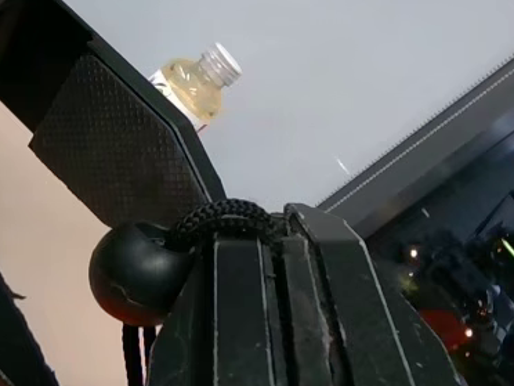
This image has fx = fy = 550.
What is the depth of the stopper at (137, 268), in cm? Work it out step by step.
Actual size ≈ 1.5 cm
Edges: (112, 316), (160, 227)
Size in the image = √((160 − 112)² + (316 − 227)²) = 101 px
Distance = focal length × actual size ÷ size in the image = 550 × 1.5 ÷ 101 = 8.2 cm
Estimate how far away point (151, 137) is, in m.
0.11
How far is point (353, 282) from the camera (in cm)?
7.0
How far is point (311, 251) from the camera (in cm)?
7.8
